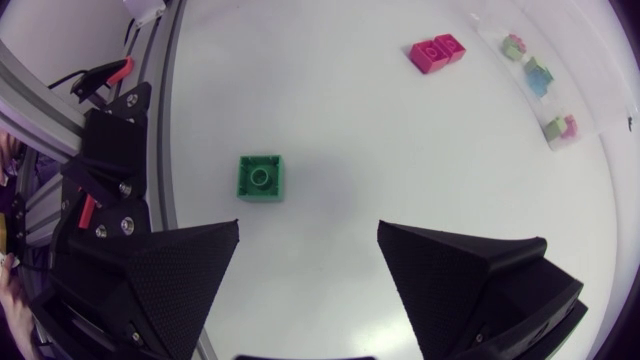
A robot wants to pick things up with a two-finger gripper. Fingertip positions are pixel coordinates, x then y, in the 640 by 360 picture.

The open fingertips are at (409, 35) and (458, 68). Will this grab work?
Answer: No

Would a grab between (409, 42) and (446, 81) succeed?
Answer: Yes

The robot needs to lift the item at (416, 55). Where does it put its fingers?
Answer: [[400, 44], [453, 79]]

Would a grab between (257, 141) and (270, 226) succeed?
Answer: Yes

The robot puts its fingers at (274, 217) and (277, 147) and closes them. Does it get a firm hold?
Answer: Yes

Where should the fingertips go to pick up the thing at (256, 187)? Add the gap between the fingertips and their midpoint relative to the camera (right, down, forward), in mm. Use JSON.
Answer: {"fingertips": [[231, 181], [299, 180]], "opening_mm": 56, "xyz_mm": [-37, 10, 178]}

